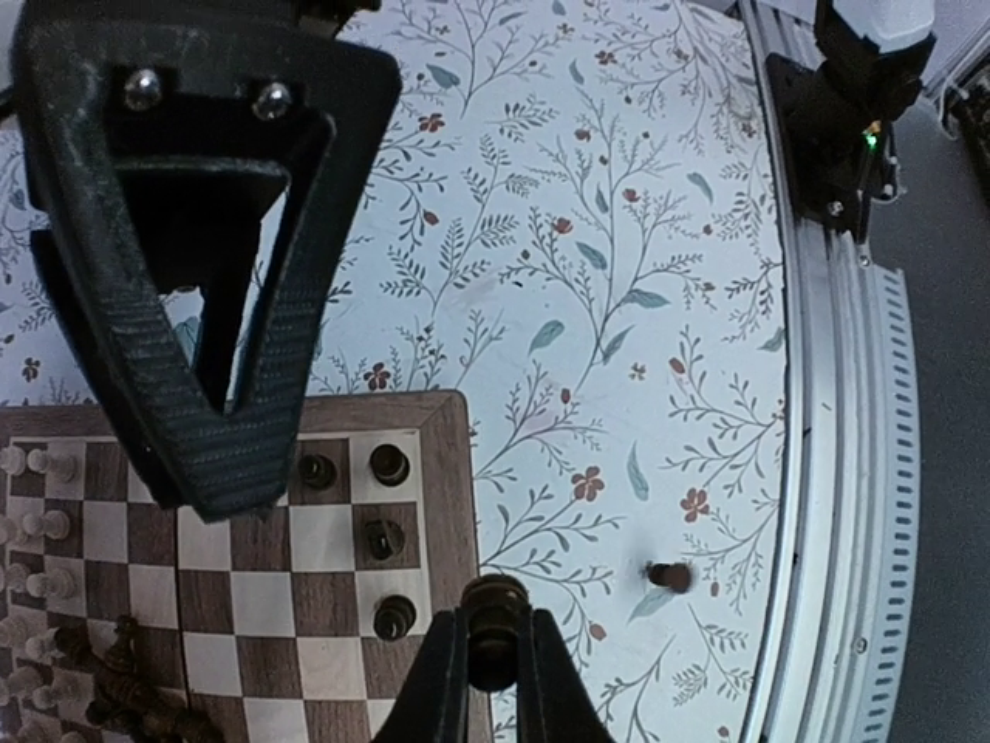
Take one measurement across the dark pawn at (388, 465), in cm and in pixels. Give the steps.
Real size ≈ 1.9 cm
Endpoints: (374, 450), (404, 481)
Size in the image = sqrt((404 - 374)^2 + (481 - 450)^2) = 43 px
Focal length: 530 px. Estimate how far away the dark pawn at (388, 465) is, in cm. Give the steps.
Distance from the camera = focal length * real size / size in the image = 530 * 1.9 / 43 = 23.4 cm
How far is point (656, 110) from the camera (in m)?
0.357
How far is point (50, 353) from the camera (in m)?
0.254
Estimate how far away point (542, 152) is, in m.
0.330
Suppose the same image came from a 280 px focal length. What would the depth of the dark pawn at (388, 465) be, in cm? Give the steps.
Distance from the camera = focal length * real size / size in the image = 280 * 1.9 / 43 = 12.4 cm
